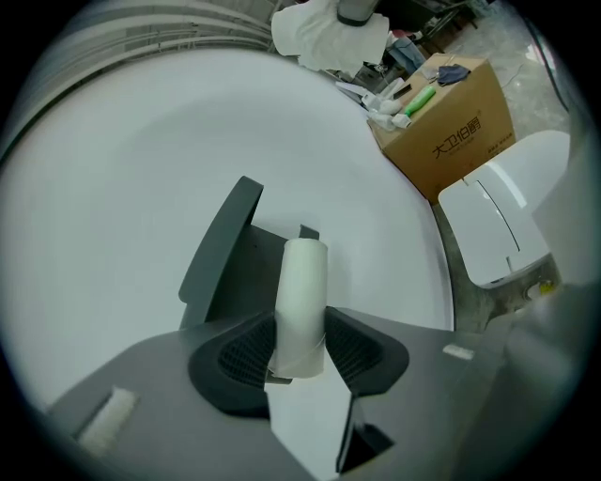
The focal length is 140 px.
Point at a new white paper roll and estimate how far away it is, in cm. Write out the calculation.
Location: (303, 276)
Edge pixels: (275, 307), (324, 309)
Span in pixels = √((324 - 275)² + (309 - 307)²) = 49 px
Physical span ≈ 3.5 cm
Distance = focal length · physical span / span in pixels = 140 · 3.5 / 49 = 10.0 cm
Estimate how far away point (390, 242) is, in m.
0.350
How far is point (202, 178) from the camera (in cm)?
18.3
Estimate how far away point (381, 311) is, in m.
0.256
